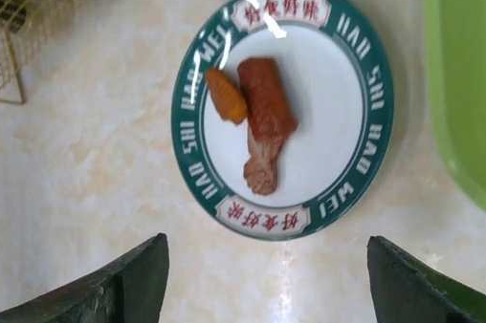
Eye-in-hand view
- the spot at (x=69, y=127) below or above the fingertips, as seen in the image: above
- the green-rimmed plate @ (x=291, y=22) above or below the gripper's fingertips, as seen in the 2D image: above
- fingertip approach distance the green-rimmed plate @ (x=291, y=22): 9.0 inches
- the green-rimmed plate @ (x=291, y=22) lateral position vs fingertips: 0.6 inches to the right
